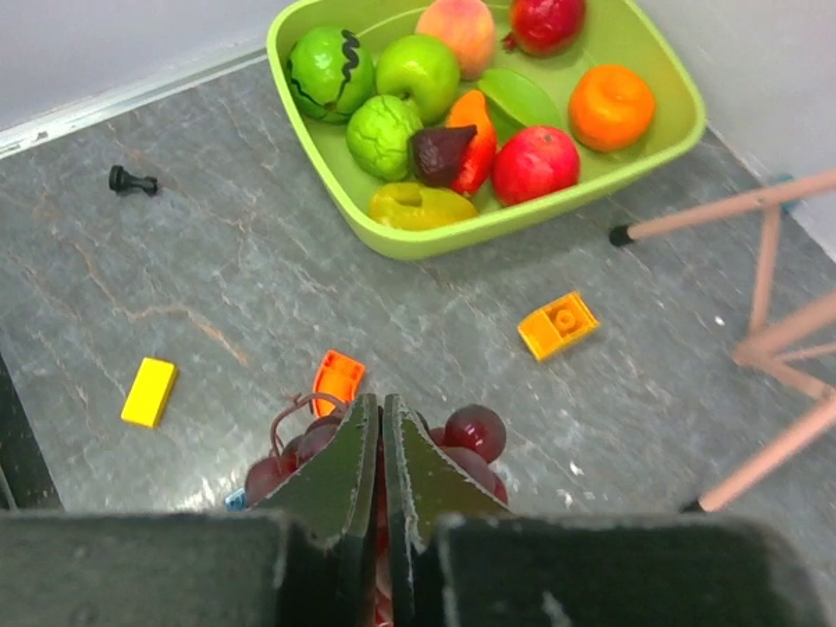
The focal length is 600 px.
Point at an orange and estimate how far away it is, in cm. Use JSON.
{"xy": [614, 104], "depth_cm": 55.4}
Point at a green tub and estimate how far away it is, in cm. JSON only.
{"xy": [622, 41], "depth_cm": 59.4}
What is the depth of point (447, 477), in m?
0.09
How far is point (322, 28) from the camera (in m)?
0.53
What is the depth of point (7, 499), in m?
0.44
